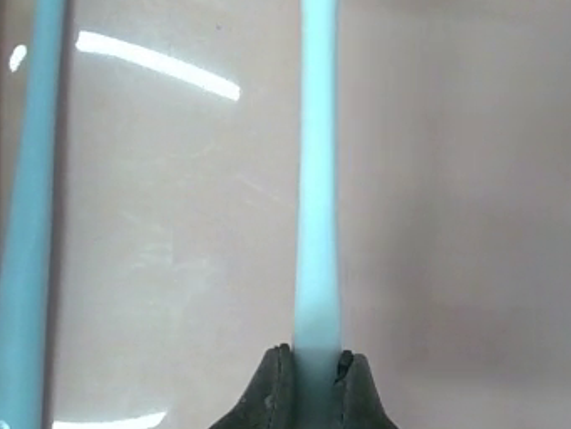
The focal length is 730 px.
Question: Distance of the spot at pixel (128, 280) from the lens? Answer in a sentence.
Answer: It's about 18.7 cm away.

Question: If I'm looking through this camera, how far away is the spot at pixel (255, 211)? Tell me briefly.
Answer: 18.4 cm or so.

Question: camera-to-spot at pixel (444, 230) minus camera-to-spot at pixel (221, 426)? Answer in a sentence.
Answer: The spot at pixel (444, 230) sits 8.2 cm further back.

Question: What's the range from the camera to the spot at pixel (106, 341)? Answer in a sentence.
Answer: I'd estimate 19.0 cm.

